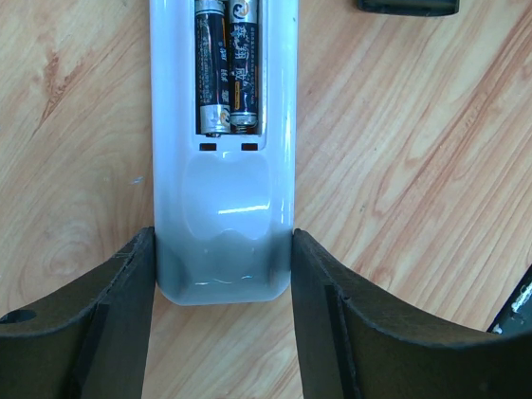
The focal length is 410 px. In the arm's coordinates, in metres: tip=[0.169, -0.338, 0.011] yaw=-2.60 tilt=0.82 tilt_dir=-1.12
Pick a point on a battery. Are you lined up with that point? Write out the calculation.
Battery: pixel (245, 26)
Spot straight below the gripper: (224, 238)
Offset right in the image ≈ 0.003 m
Offset up in the image ≈ 0.072 m
Image right, in the arm's axes = (cos(yaw), sin(yaw)) = (cos(-2.60), sin(-2.60)) = (-0.857, -0.516)
Image up, in the arm's axes = (-sin(yaw), cos(yaw)) = (0.516, -0.857)
Move = offset right * image right + offset up * image up = 0.003 * (-0.857, -0.516) + 0.072 * (0.516, -0.857) = (0.035, -0.063) m
Goal = tip + move = (0.169, -0.338) + (0.035, -0.063) = (0.204, -0.401) m
Length of the move = sqrt(0.035^2 + (-0.063)^2) = 0.072 m
Lined up (within 0.02 m)? 0.072 >= 0.02, so no
